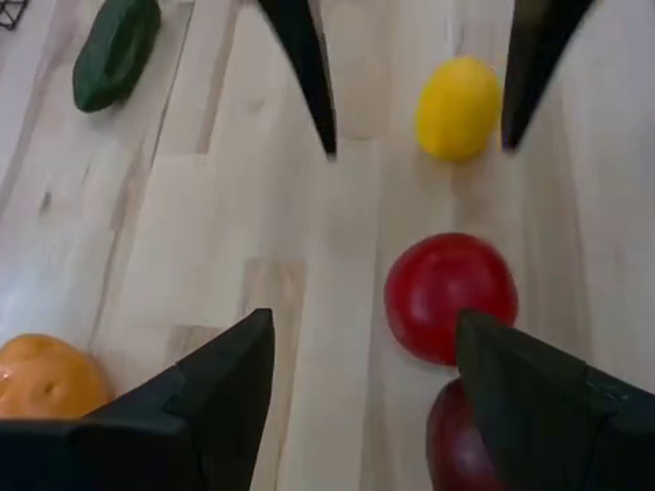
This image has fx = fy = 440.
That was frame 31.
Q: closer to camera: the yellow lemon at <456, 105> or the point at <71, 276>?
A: the yellow lemon at <456, 105>
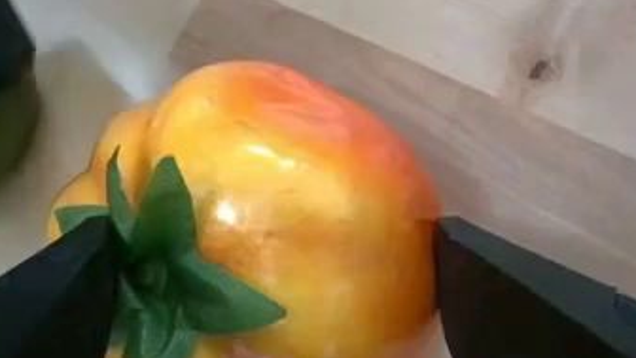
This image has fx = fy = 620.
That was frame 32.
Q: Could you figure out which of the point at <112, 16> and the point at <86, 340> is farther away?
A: the point at <112, 16>
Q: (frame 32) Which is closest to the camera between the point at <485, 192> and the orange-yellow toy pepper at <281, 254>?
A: the orange-yellow toy pepper at <281, 254>
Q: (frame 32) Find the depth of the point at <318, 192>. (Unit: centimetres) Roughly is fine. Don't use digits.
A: ten centimetres
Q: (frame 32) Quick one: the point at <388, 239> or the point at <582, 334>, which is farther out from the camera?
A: the point at <388, 239>
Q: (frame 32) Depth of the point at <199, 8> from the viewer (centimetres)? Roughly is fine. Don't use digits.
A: eighteen centimetres
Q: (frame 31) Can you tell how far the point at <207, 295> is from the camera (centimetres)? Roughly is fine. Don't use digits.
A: twenty-nine centimetres
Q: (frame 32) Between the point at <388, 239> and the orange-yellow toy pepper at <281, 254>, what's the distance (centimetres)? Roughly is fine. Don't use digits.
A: two centimetres
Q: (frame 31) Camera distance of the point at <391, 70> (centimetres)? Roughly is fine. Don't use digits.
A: thirty-three centimetres
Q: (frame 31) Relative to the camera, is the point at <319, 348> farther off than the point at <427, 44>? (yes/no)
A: no
